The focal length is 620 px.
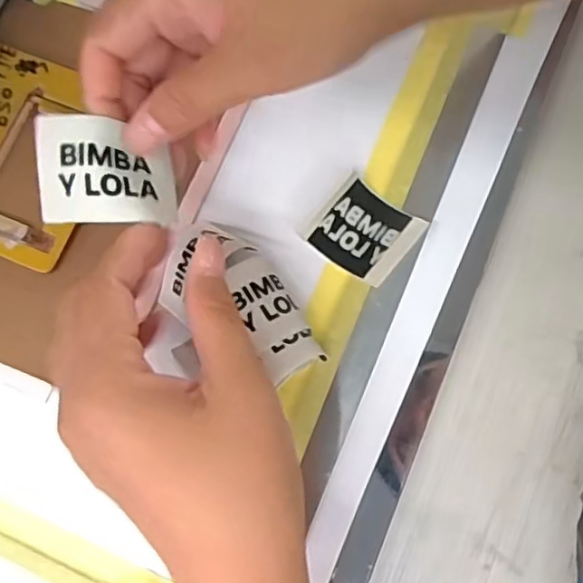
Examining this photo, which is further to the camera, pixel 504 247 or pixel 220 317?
pixel 504 247

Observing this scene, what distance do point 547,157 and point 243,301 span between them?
17.7cm

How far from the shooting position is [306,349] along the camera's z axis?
27.2 centimetres

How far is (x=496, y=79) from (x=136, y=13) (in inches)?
7.35

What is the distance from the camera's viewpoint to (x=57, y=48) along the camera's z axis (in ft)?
1.120

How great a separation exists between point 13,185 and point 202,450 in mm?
205

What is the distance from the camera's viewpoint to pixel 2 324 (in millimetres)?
308

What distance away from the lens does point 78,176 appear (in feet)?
0.782

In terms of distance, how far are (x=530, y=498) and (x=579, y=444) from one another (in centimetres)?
3.5

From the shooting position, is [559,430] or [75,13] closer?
[559,430]

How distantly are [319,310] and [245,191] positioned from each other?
0.233ft

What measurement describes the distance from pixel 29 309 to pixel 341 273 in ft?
0.509

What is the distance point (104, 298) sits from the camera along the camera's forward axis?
0.707ft

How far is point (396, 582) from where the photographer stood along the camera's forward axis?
292 millimetres

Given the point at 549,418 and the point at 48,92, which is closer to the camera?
the point at 549,418

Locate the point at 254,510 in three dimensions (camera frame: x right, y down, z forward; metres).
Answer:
(-0.012, 0.071, 0.200)

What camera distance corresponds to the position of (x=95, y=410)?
0.655ft

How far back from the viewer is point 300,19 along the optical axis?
216mm

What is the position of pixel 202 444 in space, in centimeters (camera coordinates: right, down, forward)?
(-2.9, 4.9, 19.9)

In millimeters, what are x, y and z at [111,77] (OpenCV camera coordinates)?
(-69, -82, 238)

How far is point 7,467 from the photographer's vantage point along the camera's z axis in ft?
0.972

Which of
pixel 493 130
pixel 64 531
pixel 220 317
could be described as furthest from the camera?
pixel 493 130

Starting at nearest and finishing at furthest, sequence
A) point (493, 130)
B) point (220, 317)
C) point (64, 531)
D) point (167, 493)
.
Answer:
point (167, 493), point (220, 317), point (64, 531), point (493, 130)
